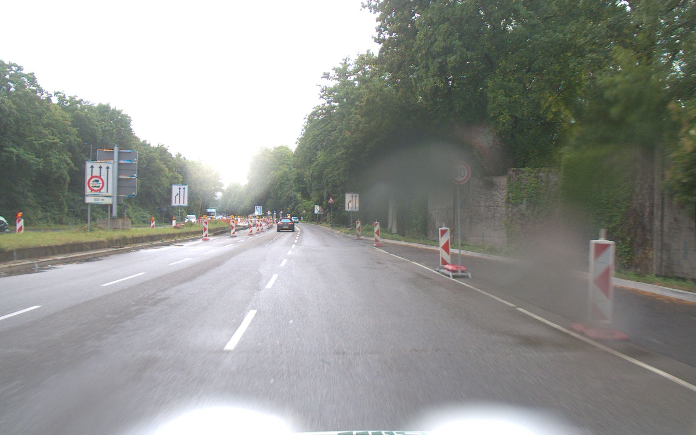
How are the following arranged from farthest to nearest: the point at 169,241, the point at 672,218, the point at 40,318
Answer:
1. the point at 169,241
2. the point at 672,218
3. the point at 40,318

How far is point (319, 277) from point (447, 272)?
12.1ft

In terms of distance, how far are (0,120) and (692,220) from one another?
54.1 metres

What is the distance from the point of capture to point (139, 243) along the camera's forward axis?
29.1m

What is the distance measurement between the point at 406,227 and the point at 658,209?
34.3 meters

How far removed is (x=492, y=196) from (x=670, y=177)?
1974 centimetres

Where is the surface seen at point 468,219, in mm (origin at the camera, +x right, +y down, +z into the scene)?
(6935, 294, 35458)

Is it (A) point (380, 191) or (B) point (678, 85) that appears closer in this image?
(B) point (678, 85)

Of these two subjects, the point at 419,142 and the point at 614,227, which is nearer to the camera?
the point at 614,227

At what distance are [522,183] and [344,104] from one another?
37.0 metres

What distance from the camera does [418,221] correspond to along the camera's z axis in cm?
4683

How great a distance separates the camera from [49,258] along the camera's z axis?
62.1ft

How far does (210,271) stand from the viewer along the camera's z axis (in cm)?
1679

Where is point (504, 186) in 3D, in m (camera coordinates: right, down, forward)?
(7.72, -1.35, 29.98)

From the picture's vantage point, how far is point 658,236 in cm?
1703

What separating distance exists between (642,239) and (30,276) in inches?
757

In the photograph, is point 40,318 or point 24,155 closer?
point 40,318

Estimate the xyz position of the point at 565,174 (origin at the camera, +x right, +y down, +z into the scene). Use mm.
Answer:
(7814, -1371, 21619)

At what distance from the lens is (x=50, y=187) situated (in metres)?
67.3

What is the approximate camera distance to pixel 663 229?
55.7 feet

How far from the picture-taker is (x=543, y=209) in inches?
1009

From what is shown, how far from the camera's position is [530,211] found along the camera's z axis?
26.1 meters

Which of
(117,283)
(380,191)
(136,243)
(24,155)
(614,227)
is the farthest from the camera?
(380,191)
